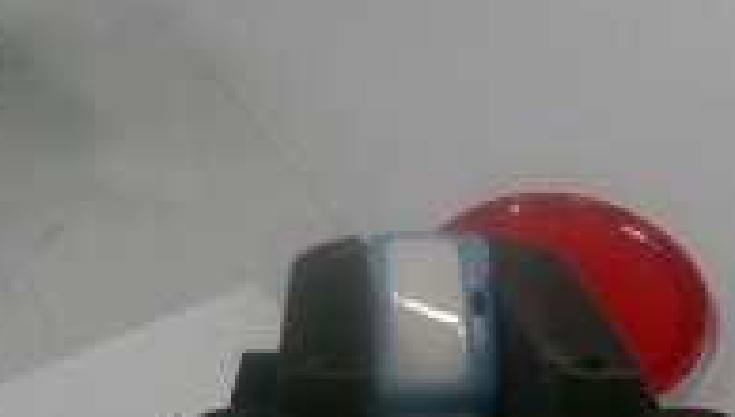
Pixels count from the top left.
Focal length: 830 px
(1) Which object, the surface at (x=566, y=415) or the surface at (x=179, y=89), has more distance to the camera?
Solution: The surface at (x=179, y=89).
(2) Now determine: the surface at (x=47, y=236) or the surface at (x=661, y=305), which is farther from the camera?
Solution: The surface at (x=47, y=236).
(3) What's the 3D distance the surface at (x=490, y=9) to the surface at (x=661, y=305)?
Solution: Approx. 185 millimetres.
